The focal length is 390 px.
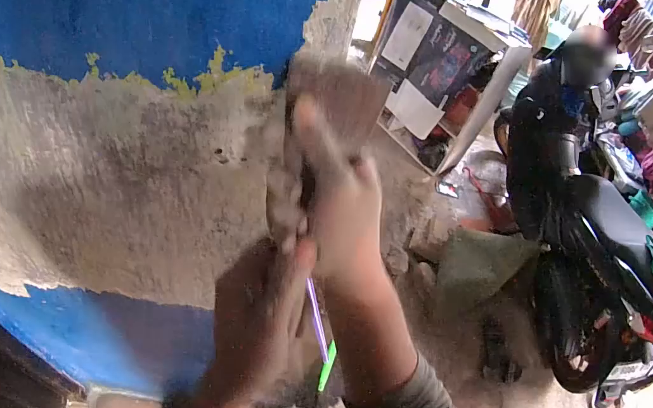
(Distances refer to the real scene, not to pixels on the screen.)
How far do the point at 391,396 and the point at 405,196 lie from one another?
1832 millimetres

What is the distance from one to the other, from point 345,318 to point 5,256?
51.3cm

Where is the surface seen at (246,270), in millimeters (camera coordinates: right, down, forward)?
(-53, 44, 253)

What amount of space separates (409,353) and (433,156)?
1.988 meters

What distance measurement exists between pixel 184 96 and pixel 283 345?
0.192 meters

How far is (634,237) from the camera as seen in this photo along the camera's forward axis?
1.058 metres

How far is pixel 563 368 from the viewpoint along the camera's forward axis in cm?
149.2

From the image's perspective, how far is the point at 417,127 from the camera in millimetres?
2007

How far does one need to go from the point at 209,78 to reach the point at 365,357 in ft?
0.800

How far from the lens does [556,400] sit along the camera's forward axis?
146.9cm

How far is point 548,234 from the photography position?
5.058 feet

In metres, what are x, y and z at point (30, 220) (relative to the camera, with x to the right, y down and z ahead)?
(-0.356, 0.011, 0.374)

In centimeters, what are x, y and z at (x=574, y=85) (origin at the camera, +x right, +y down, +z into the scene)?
(116.8, -58.1, 151.8)

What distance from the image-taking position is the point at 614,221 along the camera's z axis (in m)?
1.178

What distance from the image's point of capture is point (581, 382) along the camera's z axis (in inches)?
55.83

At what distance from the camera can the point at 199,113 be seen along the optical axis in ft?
0.934

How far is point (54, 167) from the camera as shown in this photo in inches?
12.40
